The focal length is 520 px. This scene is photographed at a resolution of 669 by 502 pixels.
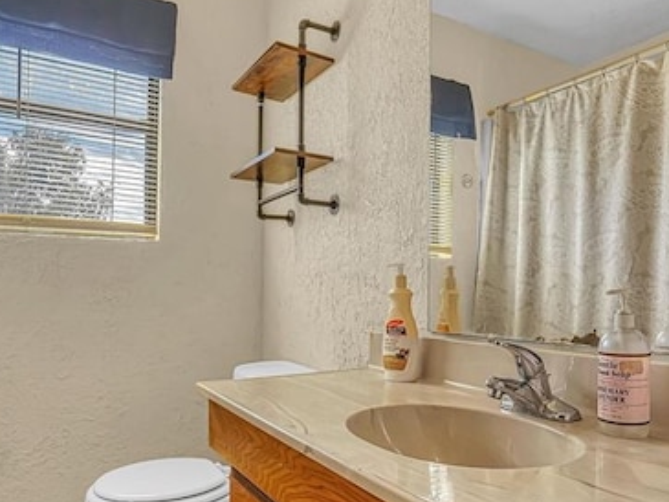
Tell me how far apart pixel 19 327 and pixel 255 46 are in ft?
4.76

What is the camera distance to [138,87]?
2130 millimetres

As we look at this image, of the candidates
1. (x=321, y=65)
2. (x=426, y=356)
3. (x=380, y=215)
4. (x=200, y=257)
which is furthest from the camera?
(x=200, y=257)

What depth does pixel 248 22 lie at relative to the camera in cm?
233

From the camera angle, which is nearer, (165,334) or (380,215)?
(380,215)

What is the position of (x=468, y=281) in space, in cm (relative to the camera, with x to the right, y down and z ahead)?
(32, 7, 122)

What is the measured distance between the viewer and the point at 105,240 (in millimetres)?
2018

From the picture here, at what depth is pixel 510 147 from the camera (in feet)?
3.76

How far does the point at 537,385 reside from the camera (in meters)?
0.89

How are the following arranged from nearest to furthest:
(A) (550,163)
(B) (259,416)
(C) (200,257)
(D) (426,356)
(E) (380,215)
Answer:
(B) (259,416)
(A) (550,163)
(D) (426,356)
(E) (380,215)
(C) (200,257)

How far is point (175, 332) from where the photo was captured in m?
2.11

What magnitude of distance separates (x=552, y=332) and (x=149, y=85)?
182 centimetres

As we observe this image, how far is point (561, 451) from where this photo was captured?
0.76m

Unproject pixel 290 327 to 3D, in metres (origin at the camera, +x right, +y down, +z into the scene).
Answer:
(-0.16, 0.30, 2.03)

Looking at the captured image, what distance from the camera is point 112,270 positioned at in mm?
2022

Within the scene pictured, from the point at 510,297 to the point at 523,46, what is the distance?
21.4 inches

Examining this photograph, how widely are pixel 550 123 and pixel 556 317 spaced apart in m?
0.40

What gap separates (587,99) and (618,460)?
0.67 metres

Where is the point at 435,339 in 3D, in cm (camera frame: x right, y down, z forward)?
(25, 22, 125)

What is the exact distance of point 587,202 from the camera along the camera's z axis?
98cm

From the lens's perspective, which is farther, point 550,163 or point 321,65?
point 321,65

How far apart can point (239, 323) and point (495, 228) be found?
53.8 inches
